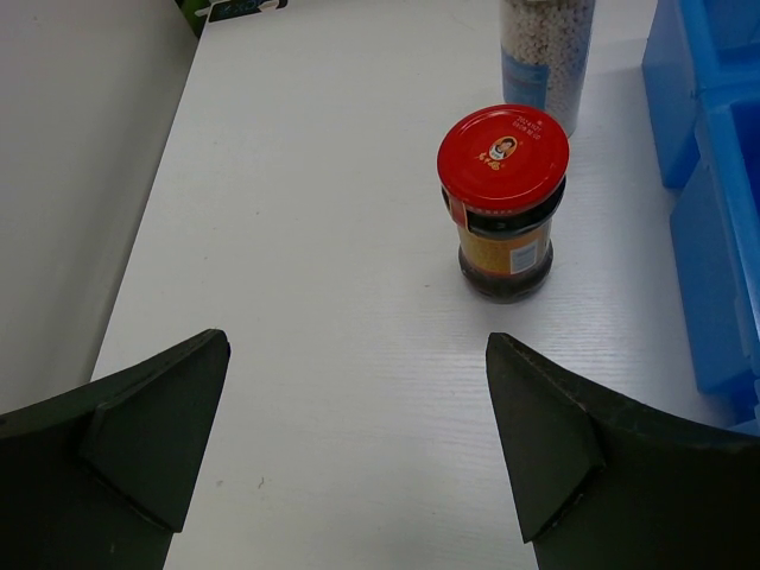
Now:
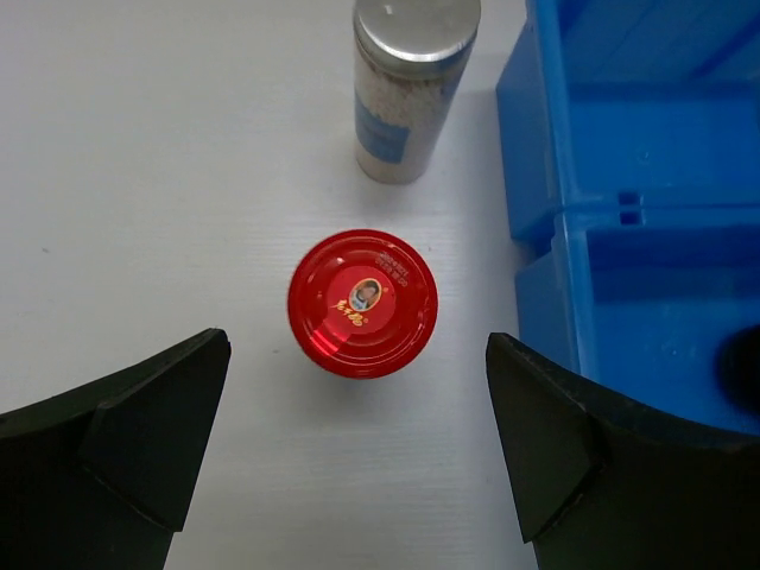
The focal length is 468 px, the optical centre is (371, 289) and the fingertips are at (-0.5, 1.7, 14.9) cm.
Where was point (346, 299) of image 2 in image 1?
[486, 151]
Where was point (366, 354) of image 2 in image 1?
[502, 194]
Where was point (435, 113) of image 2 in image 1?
[571, 47]
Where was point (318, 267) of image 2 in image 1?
[465, 132]
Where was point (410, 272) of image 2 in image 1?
[543, 129]
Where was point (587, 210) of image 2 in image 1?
[731, 89]
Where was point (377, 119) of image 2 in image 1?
[519, 62]
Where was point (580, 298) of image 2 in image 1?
[732, 181]
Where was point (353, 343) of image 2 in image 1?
[492, 186]
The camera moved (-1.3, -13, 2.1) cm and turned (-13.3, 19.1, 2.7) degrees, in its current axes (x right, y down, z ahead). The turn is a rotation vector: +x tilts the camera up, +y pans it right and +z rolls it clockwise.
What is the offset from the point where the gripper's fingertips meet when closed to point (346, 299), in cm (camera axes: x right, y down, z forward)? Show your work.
In image 1: (486, 151)
Lens distortion: small
With the camera's turn undone = (486, 151) rotated by (13.3, -19.1, -2.7) degrees = (321, 24)
Shift in y = 24 - 299 = -275 px
Pixels from centre = 24 - 289 = -265 px
Depth = (focal length × move down - pixels from centre × move ahead) / shift = (468 × (-13) - (-265) × 2.1) / (-275) = (-6084 - (-556.5)) / (-275) = -5527.5 / (-275) = 20.1 cm
Right of the camera = (x - centre x) × depth / focal length = (346 - 371) × 20.1 / 468 = -1.1 cm
Down from the camera = (y - centre y) × depth / focal length = (299 - 289) × 20.1 / 468 = 0.4 cm
Offset = (right, down, depth) - fingertips = (-1.1, 0.4, 20.1) - (-0.5, 1.7, 14.9) = (-0.6, -1.3, 5.2) cm
Between the fingers? no
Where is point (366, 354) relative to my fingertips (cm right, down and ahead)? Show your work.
In image 1: (502, 194)
Lens distortion: small
With the camera's turn undone = (502, 194) rotated by (13.3, -19.1, -2.7) degrees = (338, 75)
Shift in y = 75 - 354 = -279 px
Pixels from centre = 75 - 289 = -214 px
Depth = (focal length × move down - pixels from centre × move ahead) / shift = (468 × (-13) - (-214) × 2.1) / (-279) = (-6084 - (-449.4)) / (-279) = -5634.6 / (-279) = 20.2 cm
Right of the camera = (x - centre x) × depth / focal length = (366 - 371) × 20.2 / 468 = -0.2 cm
Down from the camera = (y - centre y) × depth / focal length = (354 - 289) × 20.2 / 468 = 2.8 cm
Offset = (right, down, depth) - fingertips = (-0.2, 2.8, 20.2) - (-0.5, 1.7, 14.9) = (0.3, 1.1, 5.3) cm
Between the fingers? no
